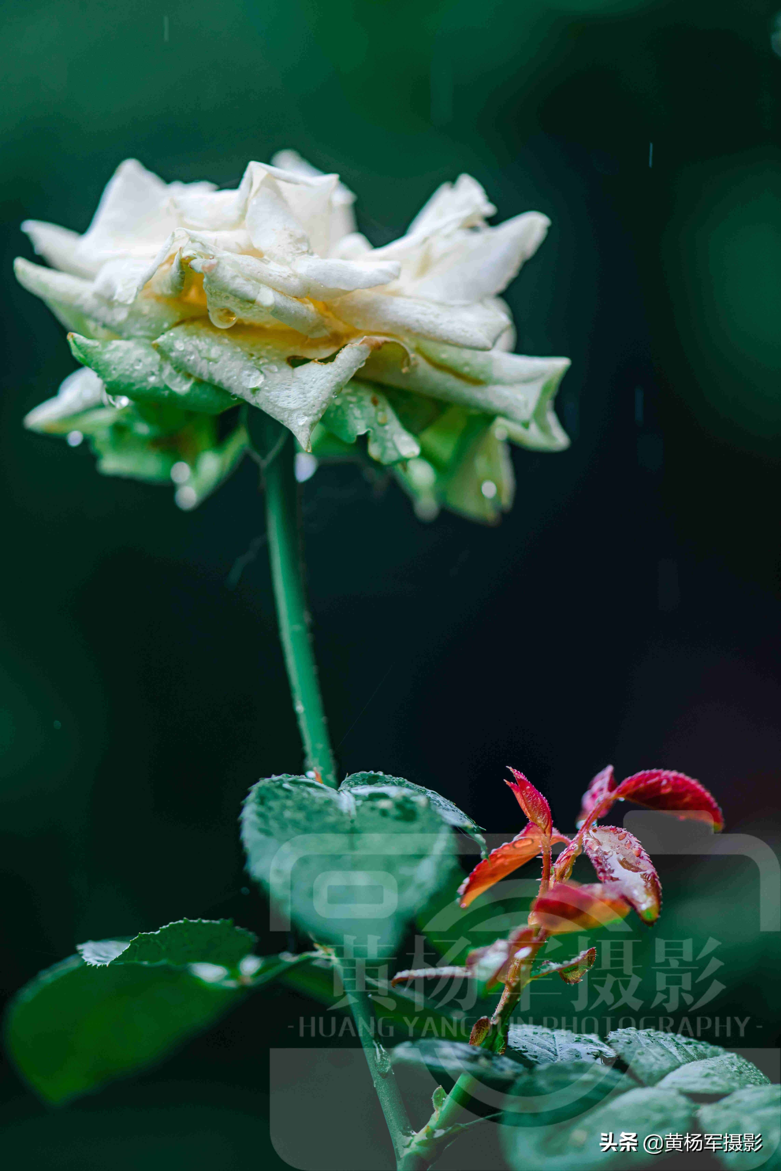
Is the large green leaf with droplets at [344, 855] small enough across to fit a 5.6cm opening? (yes/no)
Answer:
yes
I need the width of the green rose stem at [293, 590].
Answer:
0.6cm
Before I go further, how long is the green leaf at [130, 1004]?
Answer:
5.2cm
At what distance from the camera does the large green leaf with droplets at [344, 855] appear?
Answer:
16.9cm
